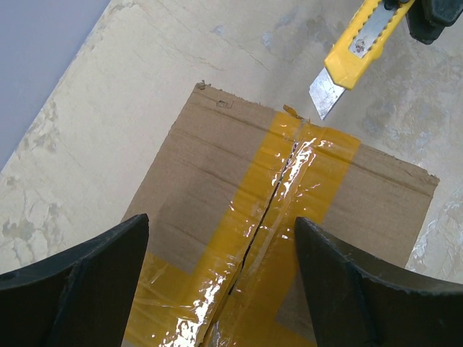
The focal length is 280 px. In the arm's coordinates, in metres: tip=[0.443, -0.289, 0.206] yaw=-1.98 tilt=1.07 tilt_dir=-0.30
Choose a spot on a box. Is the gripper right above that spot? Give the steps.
Box: at (240, 166)
Going straight down, the gripper lands at: (224, 223)
Error right in the picture ≈ 0.010 m
Error up in the picture ≈ 0.033 m
Picture right, in the arm's axes = (cos(yaw), sin(yaw)) = (cos(-1.98), sin(-1.98)) = (-0.398, -0.917)
Picture up, in the arm's axes = (-sin(yaw), cos(yaw)) = (0.917, -0.398)
Move = error right × picture right + error up × picture up = 0.010 × (-0.398, -0.917) + 0.033 × (0.917, -0.398) = (0.026, -0.022) m
Target = tip + move = (0.443, -0.289) + (0.026, -0.022) = (0.469, -0.311) m
Distance to move = √(0.026² + (-0.022)²) = 0.034 m
Lined up (within 0.02 m)? 0.034 ≥ 0.02, so no
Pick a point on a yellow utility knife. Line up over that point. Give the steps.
Yellow utility knife: at (373, 23)
Going straight down, the gripper lands at: (224, 223)
Error right in the picture ≈ 0.087 m
Error up in the picture ≈ 0.111 m
Picture right, in the arm's axes = (cos(yaw), sin(yaw)) = (cos(-1.98), sin(-1.98)) = (-0.398, -0.917)
Picture up, in the arm's axes = (-sin(yaw), cos(yaw)) = (0.917, -0.398)
Move = error right × picture right + error up × picture up = 0.087 × (-0.398, -0.917) + 0.111 × (0.917, -0.398) = (0.067, -0.124) m
Target = tip + move = (0.443, -0.289) + (0.067, -0.124) = (0.510, -0.413) m
Distance to move = √(0.067² + (-0.124)²) = 0.141 m
Lined up to begin with (within 0.02 m)? 0.141 ≥ 0.02, so no
